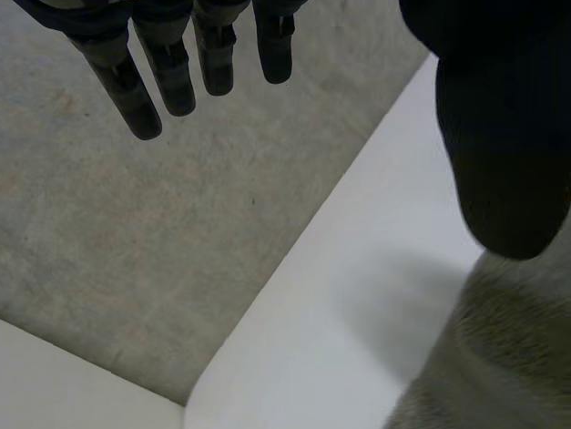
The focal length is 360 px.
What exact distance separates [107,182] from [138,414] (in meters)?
0.35

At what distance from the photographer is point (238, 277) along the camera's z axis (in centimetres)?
60.7

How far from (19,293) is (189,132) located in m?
0.35

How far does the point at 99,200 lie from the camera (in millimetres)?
541

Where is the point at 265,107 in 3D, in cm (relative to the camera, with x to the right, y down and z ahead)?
(-3.2, -17.1, 57.7)

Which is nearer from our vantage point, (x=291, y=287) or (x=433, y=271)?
(x=433, y=271)

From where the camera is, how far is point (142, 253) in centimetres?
56.7

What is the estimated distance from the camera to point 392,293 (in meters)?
0.32

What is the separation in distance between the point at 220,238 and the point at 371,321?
0.33 meters

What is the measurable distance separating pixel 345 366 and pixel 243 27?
499mm

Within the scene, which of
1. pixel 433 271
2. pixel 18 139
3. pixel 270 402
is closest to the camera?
pixel 433 271

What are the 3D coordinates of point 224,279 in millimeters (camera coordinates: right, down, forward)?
(-103, 109, 602)

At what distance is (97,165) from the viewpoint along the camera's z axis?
0.53 m

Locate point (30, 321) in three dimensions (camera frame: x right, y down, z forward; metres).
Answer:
(-0.392, 0.164, 0.543)

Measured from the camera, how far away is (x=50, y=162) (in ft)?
1.70

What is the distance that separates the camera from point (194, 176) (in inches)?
22.33

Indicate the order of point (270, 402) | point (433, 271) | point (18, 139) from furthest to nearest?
point (18, 139)
point (270, 402)
point (433, 271)

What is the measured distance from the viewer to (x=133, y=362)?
589mm

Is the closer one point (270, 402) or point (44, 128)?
point (270, 402)

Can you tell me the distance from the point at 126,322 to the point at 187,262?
0.14 m

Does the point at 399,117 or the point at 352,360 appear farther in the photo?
the point at 399,117

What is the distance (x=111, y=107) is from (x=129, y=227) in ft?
0.59

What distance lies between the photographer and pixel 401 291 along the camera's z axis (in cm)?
30.8
